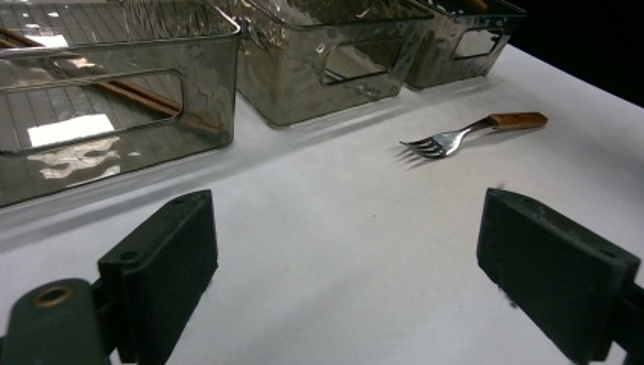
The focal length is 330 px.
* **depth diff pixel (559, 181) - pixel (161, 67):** 119 millimetres
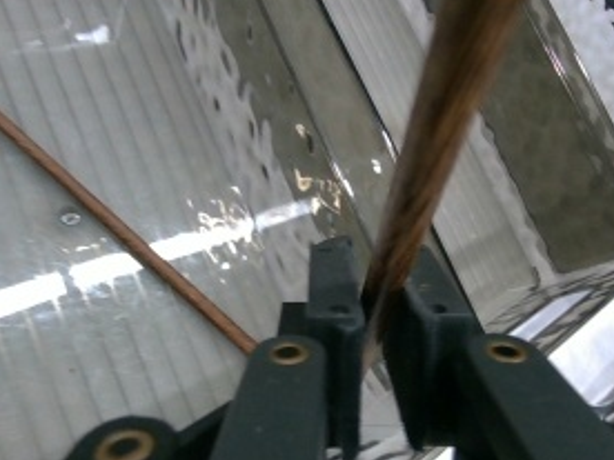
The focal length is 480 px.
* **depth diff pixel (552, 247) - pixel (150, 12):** 62 millimetres
